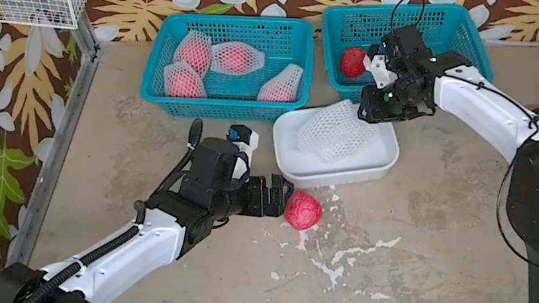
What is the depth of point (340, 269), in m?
0.878
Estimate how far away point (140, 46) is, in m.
1.263
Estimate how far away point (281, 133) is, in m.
1.008
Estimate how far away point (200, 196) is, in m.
0.684
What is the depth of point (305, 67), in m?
1.051
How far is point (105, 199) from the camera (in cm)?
97.0
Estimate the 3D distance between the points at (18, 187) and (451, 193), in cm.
86.5
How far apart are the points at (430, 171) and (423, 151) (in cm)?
5.3
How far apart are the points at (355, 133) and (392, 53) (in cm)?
22.4
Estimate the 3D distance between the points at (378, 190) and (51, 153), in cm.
72.0
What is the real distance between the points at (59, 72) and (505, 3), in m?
1.069
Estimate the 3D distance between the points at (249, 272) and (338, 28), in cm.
60.5
